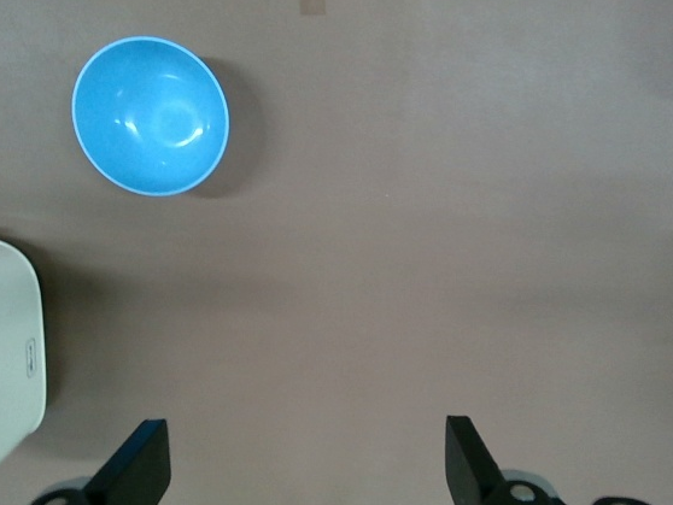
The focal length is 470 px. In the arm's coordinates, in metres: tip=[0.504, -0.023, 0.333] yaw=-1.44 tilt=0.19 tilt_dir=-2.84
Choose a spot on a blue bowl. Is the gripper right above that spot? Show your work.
Blue bowl: pixel (148, 103)
Spot straight below the gripper: (318, 220)
Gap right in the image ≈ -0.157 m
Gap up in the image ≈ 0.122 m
Image right, in the arm's axes = (cos(yaw), sin(yaw)) = (cos(-1.44), sin(-1.44)) = (0.130, -0.991)
Image up, in the arm's axes = (-sin(yaw), cos(yaw)) = (0.991, 0.130)
Move = gap right · image right + gap up · image up = -0.157 · (0.130, -0.991) + 0.122 · (0.991, 0.130) = (0.100, 0.171) m
New position = tip + move = (0.504, -0.023) + (0.100, 0.171) = (0.604, 0.148) m
Distance to move = √(0.100² + 0.171²) = 0.198 m
Lined up (within 0.02 m)? 0.198 ≥ 0.02, so no
